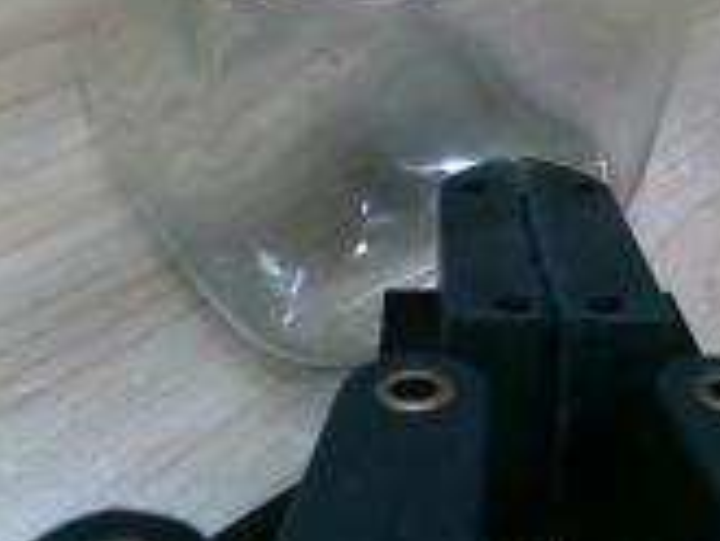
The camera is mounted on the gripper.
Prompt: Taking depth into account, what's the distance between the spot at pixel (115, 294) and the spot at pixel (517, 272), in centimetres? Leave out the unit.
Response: 7.5

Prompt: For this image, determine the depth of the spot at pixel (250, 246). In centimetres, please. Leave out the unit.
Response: 14.8

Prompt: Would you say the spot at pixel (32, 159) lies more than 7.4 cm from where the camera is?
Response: Yes

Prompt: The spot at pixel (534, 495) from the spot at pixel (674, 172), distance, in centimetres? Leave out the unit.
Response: 9.1

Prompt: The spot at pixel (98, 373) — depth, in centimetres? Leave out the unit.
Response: 13.4

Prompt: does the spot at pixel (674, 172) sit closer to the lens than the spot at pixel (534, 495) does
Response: No

